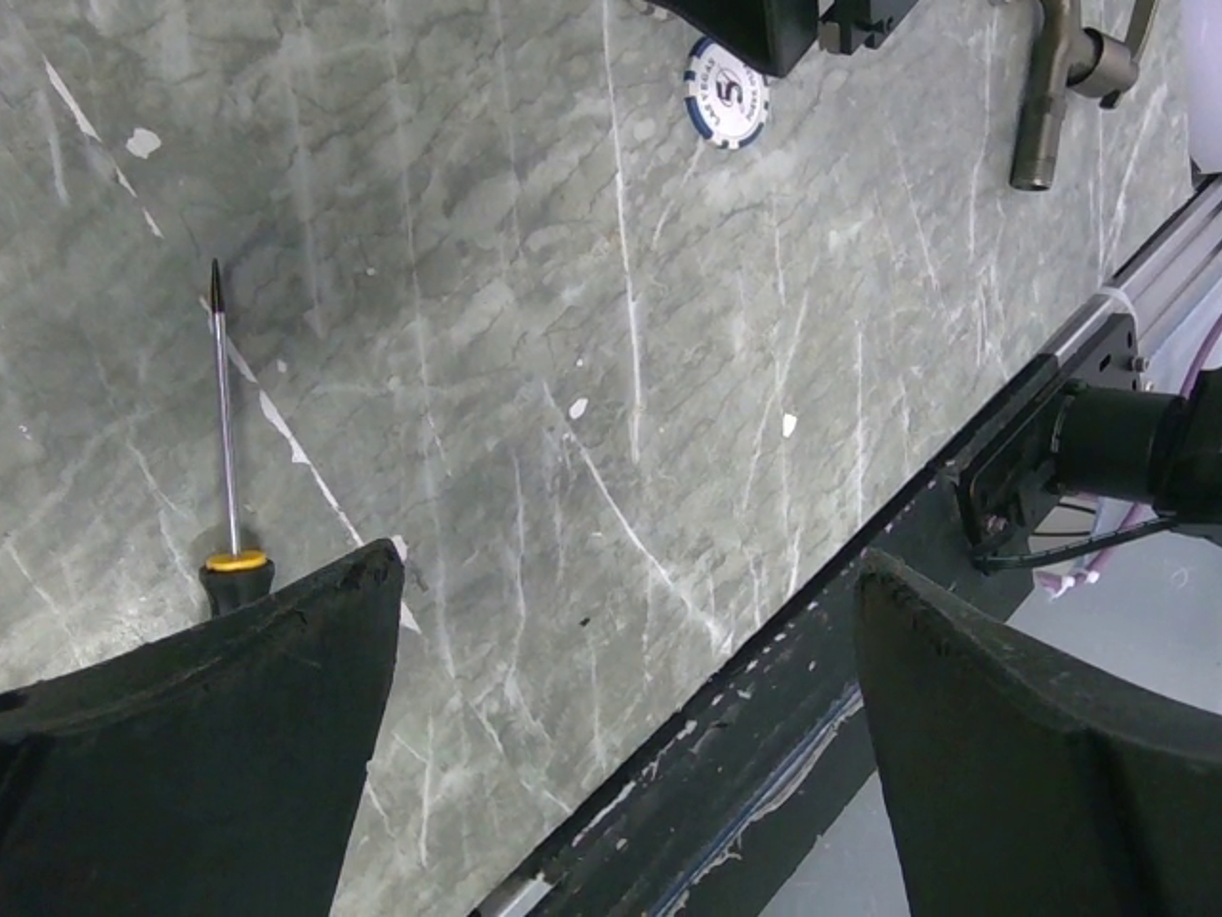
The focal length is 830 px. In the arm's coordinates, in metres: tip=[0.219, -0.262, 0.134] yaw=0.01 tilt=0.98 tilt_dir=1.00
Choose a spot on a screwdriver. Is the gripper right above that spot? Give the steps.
Screwdriver: at (237, 572)
Where the gripper would land: (376, 481)
Gap right in the image ≈ -0.042 m
Gap up in the image ≈ -0.018 m
Image right, in the arm's axes = (cos(yaw), sin(yaw)) = (cos(0.01), sin(0.01)) = (1.000, 0.010)
Image up, in the arm's axes = (-sin(yaw), cos(yaw)) = (-0.010, 1.000)
Move = gap right × image right + gap up × image up = -0.042 × (1.000, 0.010) + (-0.018) × (-0.010, 1.000) = (-0.042, -0.018) m
Target = tip + move = (0.219, -0.262) + (-0.042, -0.018) = (0.177, -0.280) m
Length of the move = √((-0.042)² + (-0.018)²) = 0.046 m
Lined up (within 0.02 m)? 0.046 ≥ 0.02, so no
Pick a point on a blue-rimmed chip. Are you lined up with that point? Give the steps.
Blue-rimmed chip: at (726, 90)
Where the gripper would land: (376, 481)
Gap right in the image ≈ 0.128 m
Gap up in the image ≈ 0.135 m
Image right, in the arm's axes = (cos(yaw), sin(yaw)) = (cos(0.01), sin(0.01)) = (1.000, 0.010)
Image up, in the arm's axes = (-sin(yaw), cos(yaw)) = (-0.010, 1.000)
Move = gap right × image right + gap up × image up = 0.128 × (1.000, 0.010) + 0.135 × (-0.010, 1.000) = (0.127, 0.136) m
Target = tip + move = (0.219, -0.262) + (0.127, 0.136) = (0.346, -0.126) m
Length of the move = √(0.127² + 0.136²) = 0.186 m
Lined up (within 0.02 m)? 0.186 ≥ 0.02, so no
